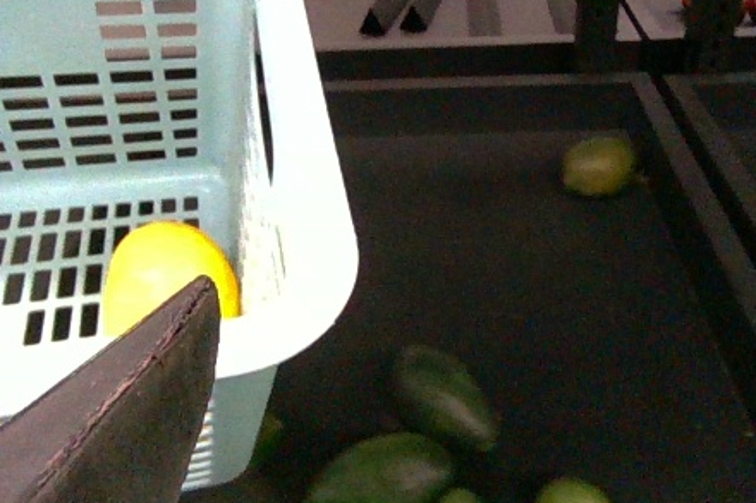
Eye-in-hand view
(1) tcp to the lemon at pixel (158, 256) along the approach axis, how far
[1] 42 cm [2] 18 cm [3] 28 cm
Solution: 2
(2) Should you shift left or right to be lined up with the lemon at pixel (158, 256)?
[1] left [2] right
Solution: 1
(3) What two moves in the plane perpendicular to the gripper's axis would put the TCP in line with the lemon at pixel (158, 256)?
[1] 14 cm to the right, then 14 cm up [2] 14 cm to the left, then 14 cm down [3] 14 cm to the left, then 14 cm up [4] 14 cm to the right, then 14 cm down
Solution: 2
